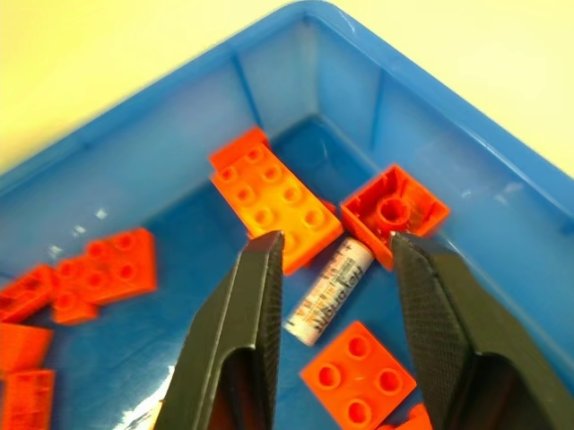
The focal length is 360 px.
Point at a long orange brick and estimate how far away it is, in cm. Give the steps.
Location: (273, 202)
Edges: (245, 224), (295, 176)
Size in pixels = sqrt((295 - 245)^2 + (224 - 176)^2) = 69 px
Physical size: about 3.2 cm
Distance from the camera = focal length * physical size / size in pixels = 360 * 3.2 / 69 = 16.7 cm
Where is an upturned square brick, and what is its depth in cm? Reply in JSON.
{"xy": [393, 212], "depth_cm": 15.2}
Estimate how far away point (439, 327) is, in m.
0.068
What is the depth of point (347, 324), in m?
0.149
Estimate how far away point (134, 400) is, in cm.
15.1
